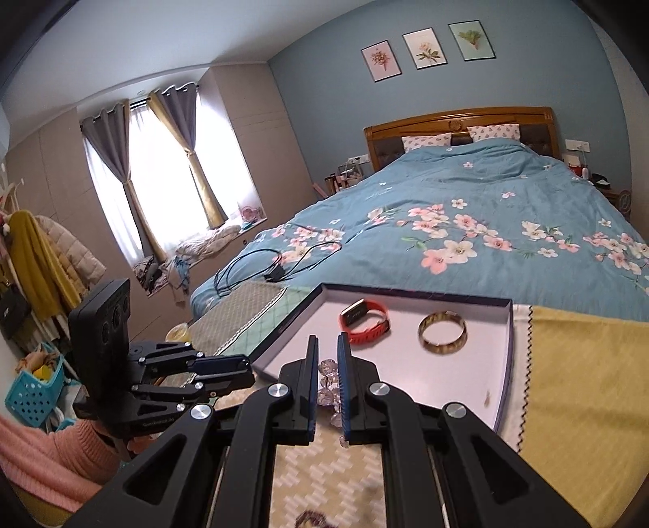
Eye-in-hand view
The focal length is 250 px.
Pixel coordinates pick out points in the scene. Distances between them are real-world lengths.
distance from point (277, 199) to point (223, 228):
0.71 m
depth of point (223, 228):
2.32 m
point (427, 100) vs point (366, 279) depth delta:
1.07 m
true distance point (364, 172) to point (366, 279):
2.25 m
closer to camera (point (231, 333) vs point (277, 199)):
point (231, 333)
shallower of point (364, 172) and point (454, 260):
point (454, 260)
